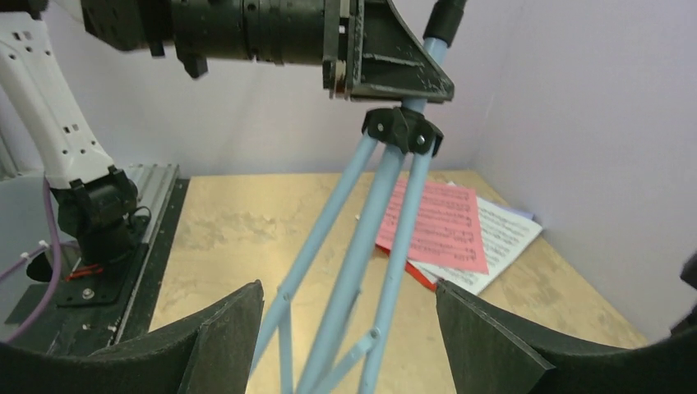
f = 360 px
Tell me how far into the scene the tripod holder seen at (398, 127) sits, measured from the camera. -> 262 mm
Side offset from my fingertips to the tripod holder? -> 36 mm to the right
